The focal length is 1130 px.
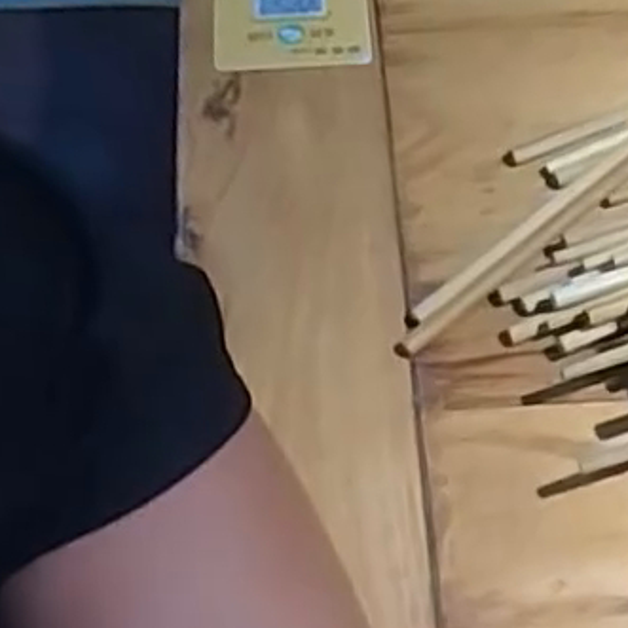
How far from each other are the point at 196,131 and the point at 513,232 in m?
0.143

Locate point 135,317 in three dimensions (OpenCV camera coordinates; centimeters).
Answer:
(-5.1, 0.1, 33.5)

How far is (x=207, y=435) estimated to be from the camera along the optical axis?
1.138ft

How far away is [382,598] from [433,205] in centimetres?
16.1

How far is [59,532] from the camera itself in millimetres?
321

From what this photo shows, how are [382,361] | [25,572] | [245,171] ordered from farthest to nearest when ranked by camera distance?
[245,171], [382,361], [25,572]

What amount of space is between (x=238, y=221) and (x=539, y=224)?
121 mm

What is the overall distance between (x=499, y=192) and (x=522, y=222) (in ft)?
0.067

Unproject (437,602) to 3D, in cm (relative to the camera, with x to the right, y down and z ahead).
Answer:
(4.2, 9.6, 37.9)

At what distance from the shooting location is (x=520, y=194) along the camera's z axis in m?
0.458

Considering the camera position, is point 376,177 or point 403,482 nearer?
point 403,482

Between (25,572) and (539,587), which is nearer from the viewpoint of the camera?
(25,572)

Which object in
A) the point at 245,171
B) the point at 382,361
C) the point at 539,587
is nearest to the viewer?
the point at 539,587

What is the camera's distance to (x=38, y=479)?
12.36 inches

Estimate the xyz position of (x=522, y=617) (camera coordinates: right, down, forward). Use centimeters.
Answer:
(7.0, 10.1, 37.5)

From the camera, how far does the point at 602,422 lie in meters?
0.407

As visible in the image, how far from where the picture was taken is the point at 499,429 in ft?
1.343

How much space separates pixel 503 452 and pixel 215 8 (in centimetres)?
24.7

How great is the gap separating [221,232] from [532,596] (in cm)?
18.8

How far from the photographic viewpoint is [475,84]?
0.490m

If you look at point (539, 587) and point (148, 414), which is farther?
point (539, 587)

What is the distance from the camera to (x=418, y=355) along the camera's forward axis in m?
0.423

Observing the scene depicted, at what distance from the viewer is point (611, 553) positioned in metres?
0.385
